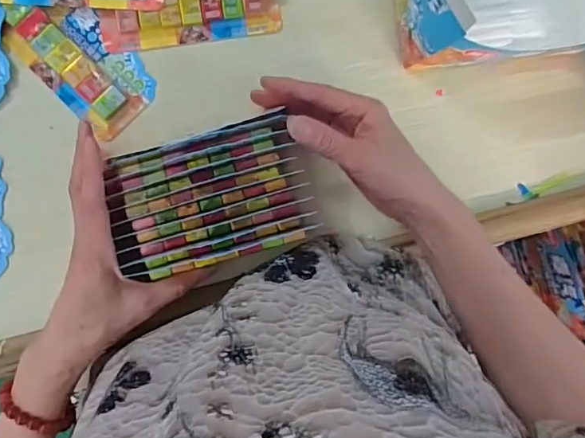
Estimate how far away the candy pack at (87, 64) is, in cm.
40.0
